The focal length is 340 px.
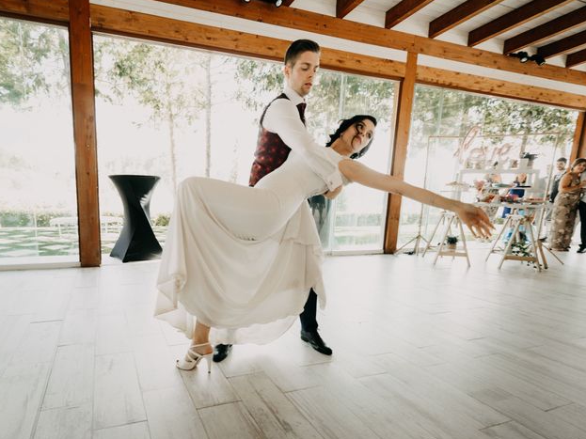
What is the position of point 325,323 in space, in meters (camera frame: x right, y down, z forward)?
(0.23, 0.72, 2.38)

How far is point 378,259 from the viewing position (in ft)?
15.9

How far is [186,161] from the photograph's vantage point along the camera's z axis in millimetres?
5030

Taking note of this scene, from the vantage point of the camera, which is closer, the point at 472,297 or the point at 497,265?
the point at 472,297

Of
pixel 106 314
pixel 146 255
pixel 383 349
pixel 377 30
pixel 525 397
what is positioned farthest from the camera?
pixel 377 30

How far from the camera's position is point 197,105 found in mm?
5151

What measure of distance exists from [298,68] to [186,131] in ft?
12.5

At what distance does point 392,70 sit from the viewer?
4966 mm

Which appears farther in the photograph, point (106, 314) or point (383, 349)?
point (106, 314)

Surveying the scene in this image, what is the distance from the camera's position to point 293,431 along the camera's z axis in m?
1.27

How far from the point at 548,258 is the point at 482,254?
37.6 inches

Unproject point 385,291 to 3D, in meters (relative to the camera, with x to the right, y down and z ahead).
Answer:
(0.87, 0.68, 3.24)

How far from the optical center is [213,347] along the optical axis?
184cm

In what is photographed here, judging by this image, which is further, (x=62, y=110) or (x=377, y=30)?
(x=377, y=30)

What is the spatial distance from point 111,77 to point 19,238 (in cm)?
231

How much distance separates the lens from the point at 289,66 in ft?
5.70

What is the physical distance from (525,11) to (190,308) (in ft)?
19.2

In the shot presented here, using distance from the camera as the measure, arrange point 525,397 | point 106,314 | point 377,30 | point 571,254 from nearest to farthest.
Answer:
point 525,397
point 106,314
point 377,30
point 571,254

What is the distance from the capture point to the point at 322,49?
4506mm

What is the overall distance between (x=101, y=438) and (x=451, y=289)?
3207mm

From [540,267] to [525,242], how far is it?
65 cm

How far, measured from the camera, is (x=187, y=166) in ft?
16.5

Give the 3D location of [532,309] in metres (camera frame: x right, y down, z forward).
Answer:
(2.04, 0.77, 2.92)
